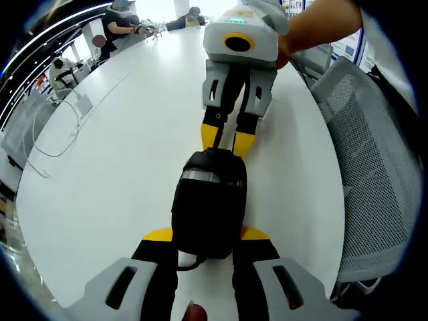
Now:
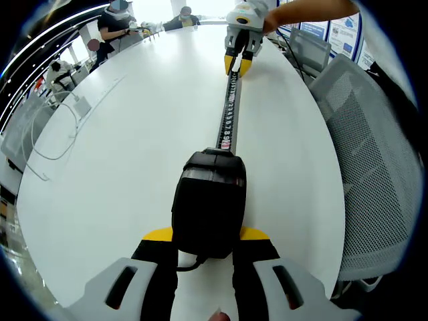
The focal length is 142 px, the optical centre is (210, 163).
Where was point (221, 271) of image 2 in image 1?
[221, 271]
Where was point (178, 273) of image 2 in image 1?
[178, 272]
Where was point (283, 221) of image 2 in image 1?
[283, 221]
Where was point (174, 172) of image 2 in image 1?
[176, 171]
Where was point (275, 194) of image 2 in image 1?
[276, 195]
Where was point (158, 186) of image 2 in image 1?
[159, 186]
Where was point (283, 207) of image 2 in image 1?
[283, 208]
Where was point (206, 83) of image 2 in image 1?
hidden
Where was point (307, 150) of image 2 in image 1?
[308, 152]
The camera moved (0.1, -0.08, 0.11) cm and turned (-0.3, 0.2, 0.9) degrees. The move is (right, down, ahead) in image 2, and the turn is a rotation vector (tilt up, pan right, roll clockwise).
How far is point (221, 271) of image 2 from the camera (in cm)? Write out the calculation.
Match in image 1: (221, 271)
Lens distortion: too large to triangulate
Depth ≈ 11.7 cm
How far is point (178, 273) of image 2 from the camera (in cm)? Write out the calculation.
Match in image 1: (178, 272)
Lens distortion: too large to triangulate
Depth ≈ 11.7 cm
